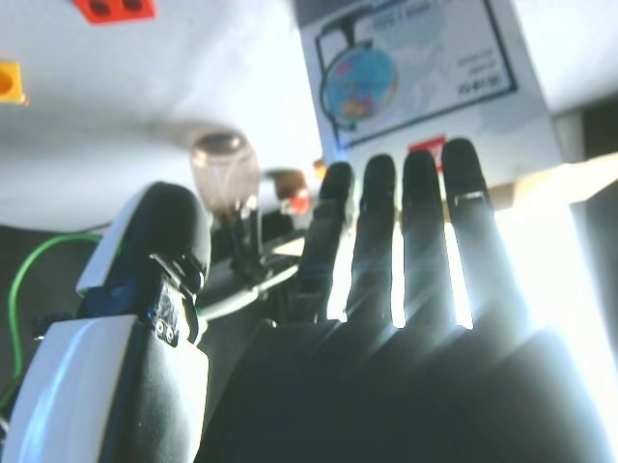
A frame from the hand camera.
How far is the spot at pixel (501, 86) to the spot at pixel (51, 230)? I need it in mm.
727
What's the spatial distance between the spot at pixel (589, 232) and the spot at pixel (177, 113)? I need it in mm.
626
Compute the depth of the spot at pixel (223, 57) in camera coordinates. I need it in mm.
241
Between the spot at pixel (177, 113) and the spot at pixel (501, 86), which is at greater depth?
spot at pixel (177, 113)
